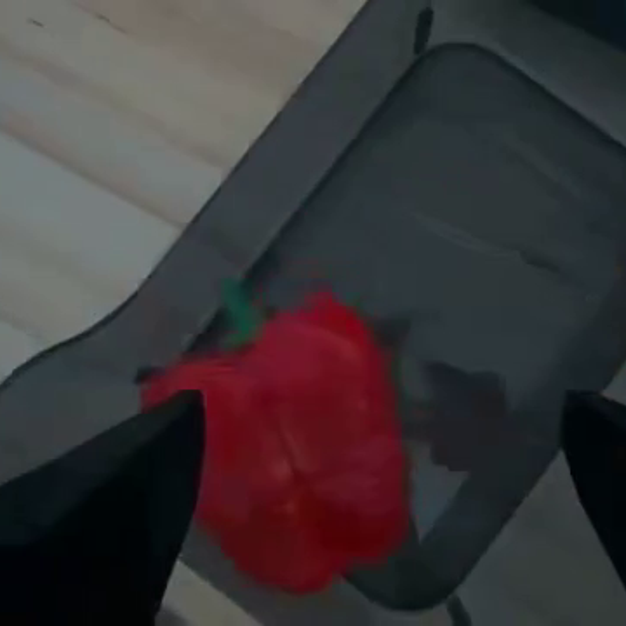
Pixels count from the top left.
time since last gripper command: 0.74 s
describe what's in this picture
A red bell pepper with a green stem is between two black gripper fingers, over a dark grey tray on a light wooden surface.
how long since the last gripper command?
It's been 0.74 s since the last gripper command.
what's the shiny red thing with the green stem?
It's a red bell pepper.
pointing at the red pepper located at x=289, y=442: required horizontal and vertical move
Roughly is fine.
Left 2 centimeters / down 2 centimeters.
